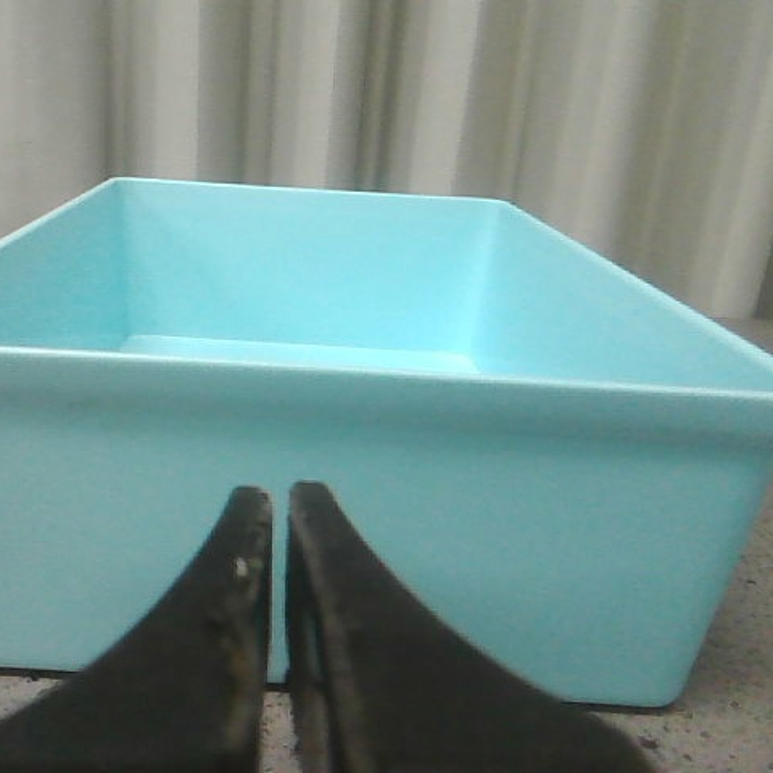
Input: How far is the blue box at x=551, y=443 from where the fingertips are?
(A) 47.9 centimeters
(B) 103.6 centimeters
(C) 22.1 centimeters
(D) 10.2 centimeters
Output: (D) 10.2 centimeters
